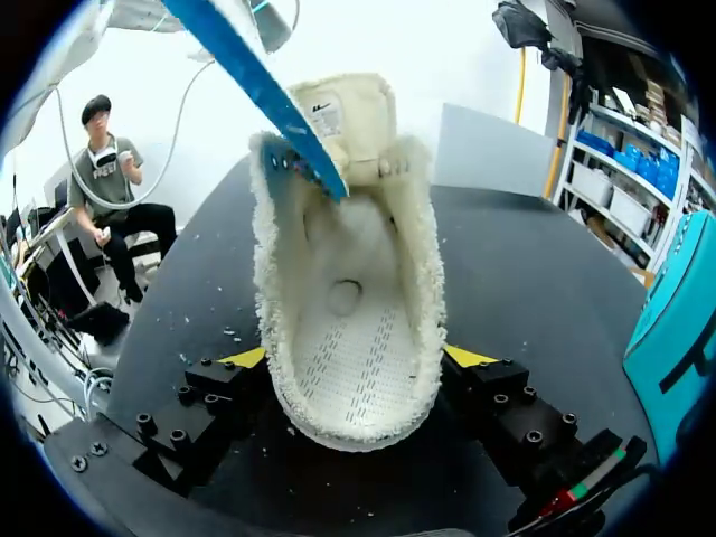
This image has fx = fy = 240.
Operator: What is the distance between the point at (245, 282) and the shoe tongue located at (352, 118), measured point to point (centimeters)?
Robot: 14.5 cm
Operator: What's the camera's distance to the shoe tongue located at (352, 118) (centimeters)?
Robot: 14.7 cm
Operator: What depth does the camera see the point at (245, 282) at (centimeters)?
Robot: 16.4 cm
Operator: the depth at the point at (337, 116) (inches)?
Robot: 5.8 in
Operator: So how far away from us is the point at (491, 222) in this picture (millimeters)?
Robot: 266 mm
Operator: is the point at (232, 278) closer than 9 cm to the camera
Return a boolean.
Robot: false
